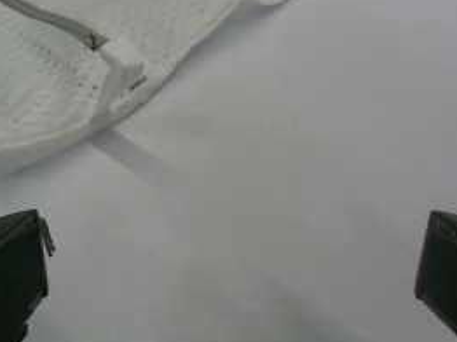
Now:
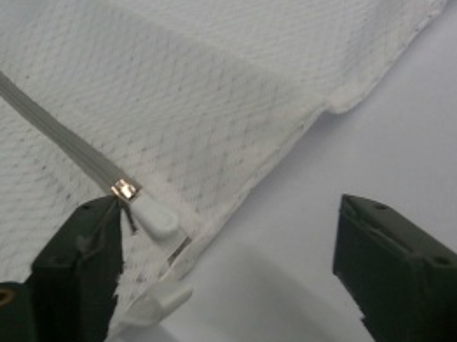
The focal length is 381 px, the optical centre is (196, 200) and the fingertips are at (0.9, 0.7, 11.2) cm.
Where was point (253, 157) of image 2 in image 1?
[195, 23]
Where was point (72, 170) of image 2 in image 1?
[52, 33]
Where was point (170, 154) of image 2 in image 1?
[131, 20]
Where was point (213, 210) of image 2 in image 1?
[164, 60]
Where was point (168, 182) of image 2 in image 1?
[130, 40]
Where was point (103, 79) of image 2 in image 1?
out of view
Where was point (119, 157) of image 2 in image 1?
[91, 22]
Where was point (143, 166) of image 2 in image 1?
[111, 28]
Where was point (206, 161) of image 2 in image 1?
[159, 25]
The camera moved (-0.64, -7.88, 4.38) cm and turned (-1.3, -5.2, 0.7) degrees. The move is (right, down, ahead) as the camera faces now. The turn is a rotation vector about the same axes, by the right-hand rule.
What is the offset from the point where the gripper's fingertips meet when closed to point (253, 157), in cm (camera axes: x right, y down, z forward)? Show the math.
Same point in image 1: (195, 23)
Lens distortion: small
Without the rotation = (195, 23) rotated by (1.3, 5.2, -0.7) degrees = (228, 12)
Shift in y = 12 − 157 = -145 px
Pixels from centre = 12 − 200 = -188 px
Depth = (focal length × move down − pixels from centre × move ahead) / shift = (381 × (-7.88) − (-188) × 4.38) / (-145) = (-3002.28 − (-823.44)) / (-145) = -2178.84 / (-145) = 15.0 cm
Right of the camera = (x − centre x) × depth / focal length = (253 − 196) × 15.0 / 381 = 2.2 cm
Down from the camera = (y − centre y) × depth / focal length = (157 − 200) × 15.0 / 381 = -1.7 cm
Offset = (right, down, depth) − fingertips = (2.2, -1.7, 15.0) − (0.9, 0.7, 11.2) = (1.3, -2.4, 3.8) cm
Would closing now pinch that exact spot? no
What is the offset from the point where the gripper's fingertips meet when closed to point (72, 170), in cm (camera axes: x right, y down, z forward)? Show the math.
Same point in image 1: (52, 33)
Lens distortion: small
Without the rotation = (52, 33) rotated by (1.3, 5.2, -0.7) degrees = (87, 29)
Shift in y = 29 − 170 = -141 px
Pixels from centre = 29 − 200 = -171 px
Depth = (focal length × move down − pixels from centre × move ahead) / shift = (381 × (-7.88) − (-171) × 4.38) / (-141) = (-3002.28 − (-748.98)) / (-141) = -2253.3 / (-141) = 16.0 cm
Right of the camera = (x − centre x) × depth / focal length = (72 − 196) × 16.0 / 381 = -5.2 cm
Down from the camera = (y − centre y) × depth / focal length = (170 − 200) × 16.0 / 381 = -1.3 cm
Offset = (right, down, depth) − fingertips = (-5.2, -1.3, 16.0) − (0.9, 0.7, 11.2) = (-6.1, -2.0, 4.8) cm
Would closing now pinch that exact spot? no
